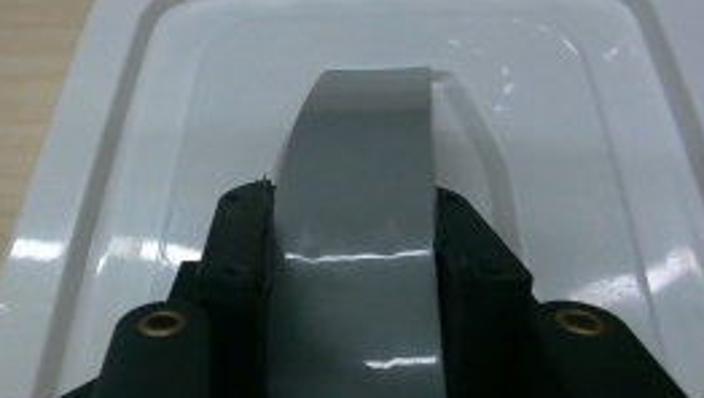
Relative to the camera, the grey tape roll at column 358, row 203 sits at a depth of 9.4 centimetres.
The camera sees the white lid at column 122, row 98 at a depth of 17.5 centimetres.
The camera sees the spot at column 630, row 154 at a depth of 16.8 centimetres.
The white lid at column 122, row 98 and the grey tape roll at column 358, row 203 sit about 11.4 centimetres from each other.
